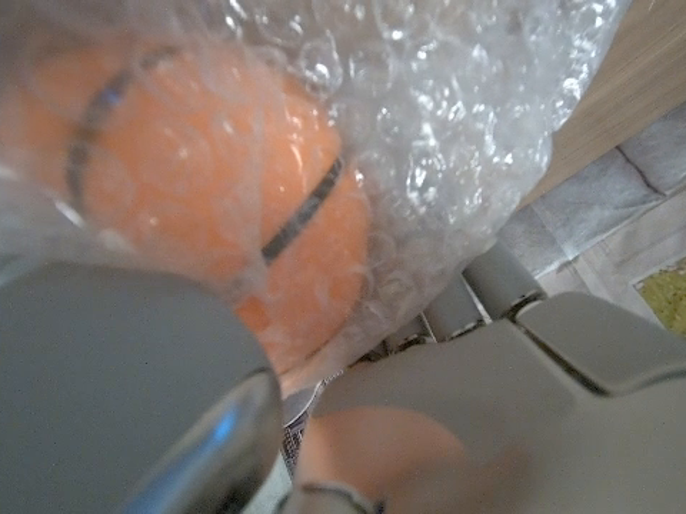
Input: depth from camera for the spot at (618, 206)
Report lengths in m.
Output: 0.357 metres
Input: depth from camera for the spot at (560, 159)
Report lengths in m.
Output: 0.324 metres
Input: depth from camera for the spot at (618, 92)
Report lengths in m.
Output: 0.248 metres
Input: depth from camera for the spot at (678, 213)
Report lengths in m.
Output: 0.316 metres
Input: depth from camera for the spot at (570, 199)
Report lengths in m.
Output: 0.391 metres
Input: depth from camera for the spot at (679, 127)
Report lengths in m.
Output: 0.325 metres
